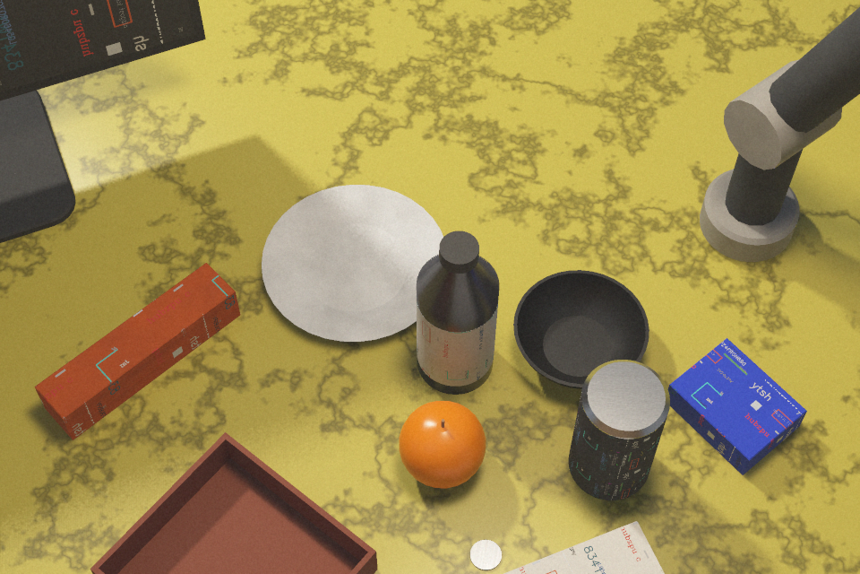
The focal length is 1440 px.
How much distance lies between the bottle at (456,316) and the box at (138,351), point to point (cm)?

roughly 27.3 centimeters

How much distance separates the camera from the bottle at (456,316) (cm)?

roughly 109.8 centimeters

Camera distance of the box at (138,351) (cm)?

roughly 117.8 centimeters

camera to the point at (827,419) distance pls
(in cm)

roughly 119.2 centimeters

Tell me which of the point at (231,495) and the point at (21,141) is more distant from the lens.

the point at (21,141)

